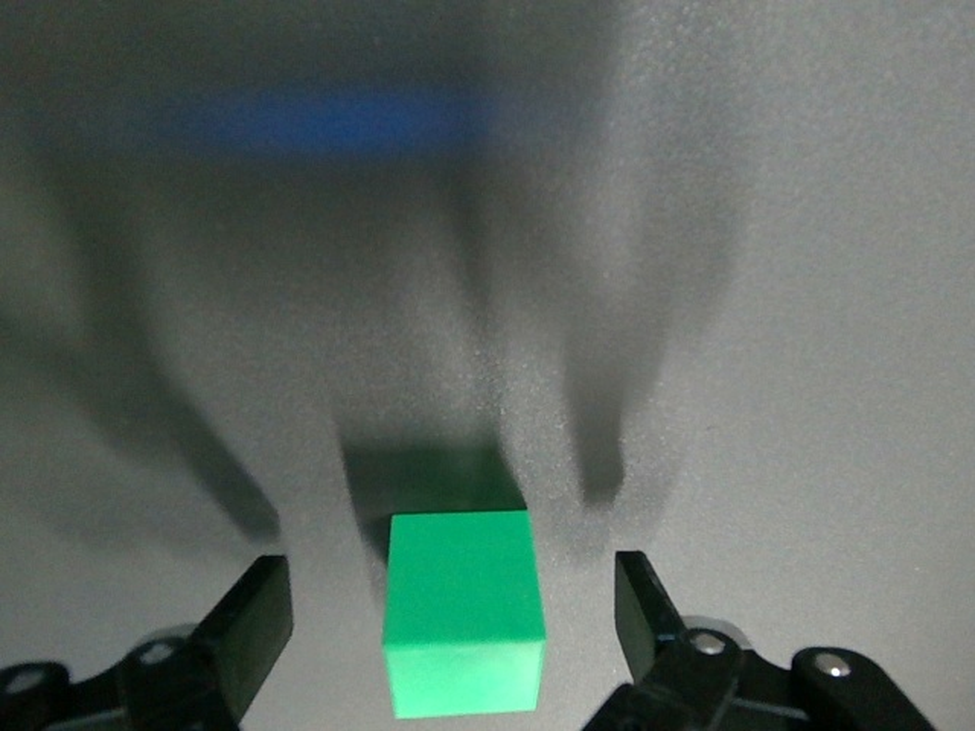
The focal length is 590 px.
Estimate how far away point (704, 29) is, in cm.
8.5
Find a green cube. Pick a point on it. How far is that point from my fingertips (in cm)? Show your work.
Where the fingertips would meet: at (455, 595), depth ≈ 16.4 cm
Green cube: at (465, 623), depth ≈ 12.6 cm
Ahead = object depth - fingertip depth = 12.6 - 16.4 = -3.8 cm
Right of the fingertips ≈ 0.5 cm
Down from the fingertips ≈ -0.8 cm
Distance = sqrt(ahead^2 + right^2 + down^2) = sqrt((-3.8)^2 + 0.5^2 + (-0.8)^2) = 3.9 cm
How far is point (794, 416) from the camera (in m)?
0.135
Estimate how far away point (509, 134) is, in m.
0.093
